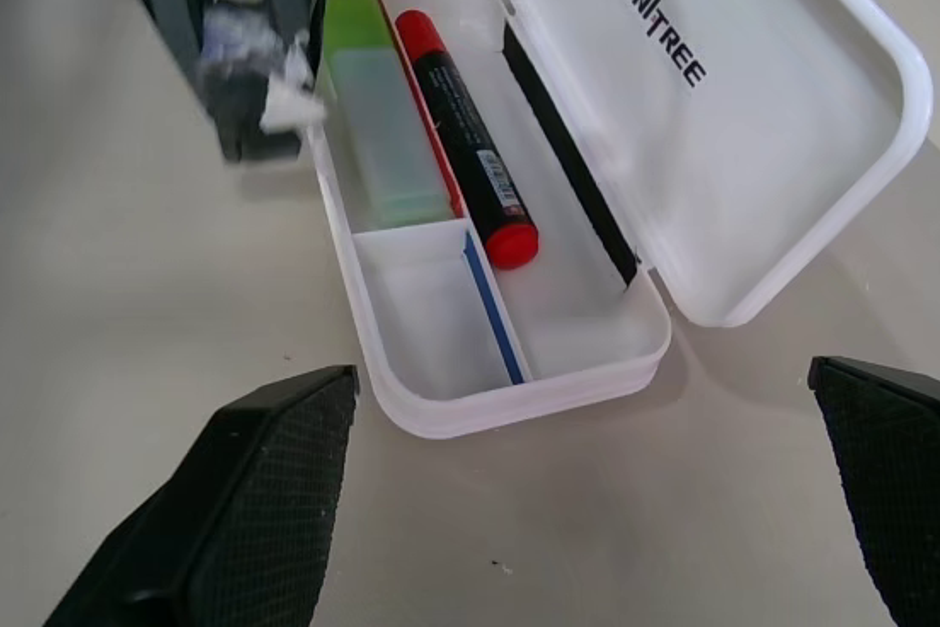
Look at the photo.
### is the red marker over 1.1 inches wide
no

